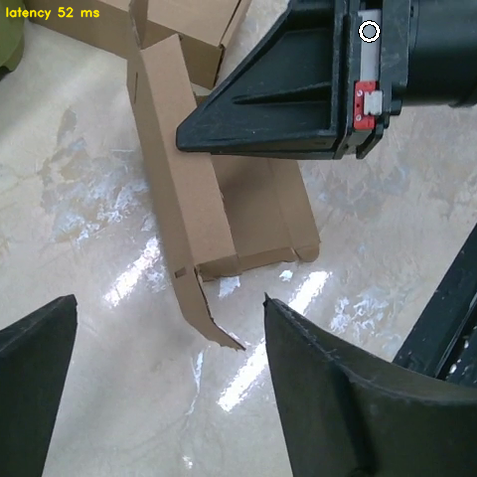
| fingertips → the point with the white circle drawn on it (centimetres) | 13.5 |
